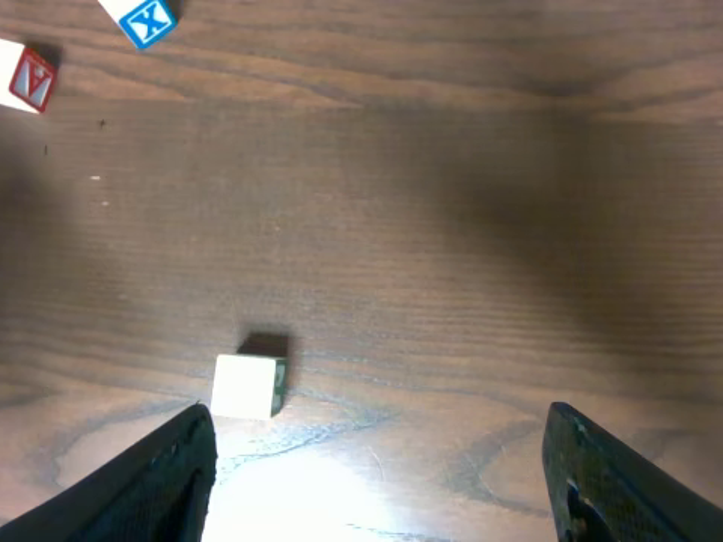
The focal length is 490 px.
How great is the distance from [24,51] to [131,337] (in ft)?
0.582

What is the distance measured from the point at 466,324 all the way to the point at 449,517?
0.105 metres

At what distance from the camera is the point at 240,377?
0.819 ft

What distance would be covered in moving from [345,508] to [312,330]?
0.324ft

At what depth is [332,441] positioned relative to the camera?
27.3cm

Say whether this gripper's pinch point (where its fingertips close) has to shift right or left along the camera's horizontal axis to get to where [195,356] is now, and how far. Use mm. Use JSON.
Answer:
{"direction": "left", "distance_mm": 97}

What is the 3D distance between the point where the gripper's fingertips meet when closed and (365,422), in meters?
0.186

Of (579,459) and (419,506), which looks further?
(419,506)

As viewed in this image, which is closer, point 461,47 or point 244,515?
point 244,515

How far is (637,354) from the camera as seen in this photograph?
0.892ft

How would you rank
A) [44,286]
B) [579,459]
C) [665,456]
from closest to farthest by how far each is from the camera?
1. [579,459]
2. [665,456]
3. [44,286]

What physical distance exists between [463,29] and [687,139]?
0.499 ft

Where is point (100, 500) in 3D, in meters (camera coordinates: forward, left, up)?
(0.061, 0.032, -0.028)

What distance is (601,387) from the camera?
0.270 meters

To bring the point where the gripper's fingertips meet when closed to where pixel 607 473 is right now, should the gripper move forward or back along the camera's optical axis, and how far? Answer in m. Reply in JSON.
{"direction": "back", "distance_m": 0.025}

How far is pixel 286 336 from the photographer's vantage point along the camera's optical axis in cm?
28.2

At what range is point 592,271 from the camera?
28.0 cm

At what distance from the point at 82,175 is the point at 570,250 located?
0.977ft

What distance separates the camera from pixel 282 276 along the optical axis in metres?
0.287

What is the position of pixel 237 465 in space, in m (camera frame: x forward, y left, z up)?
(0.273, 0.069, -0.109)

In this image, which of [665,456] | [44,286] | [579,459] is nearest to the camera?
[579,459]

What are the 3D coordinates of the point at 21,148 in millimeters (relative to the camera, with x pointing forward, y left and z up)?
(306, 212, 77)

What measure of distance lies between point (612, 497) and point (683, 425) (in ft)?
0.816

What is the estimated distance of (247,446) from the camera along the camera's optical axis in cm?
27.5

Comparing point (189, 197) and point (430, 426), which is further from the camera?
point (189, 197)

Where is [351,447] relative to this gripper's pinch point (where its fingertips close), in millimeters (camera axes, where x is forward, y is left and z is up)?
(177, 7, -64)

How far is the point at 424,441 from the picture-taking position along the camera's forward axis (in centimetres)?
27.1
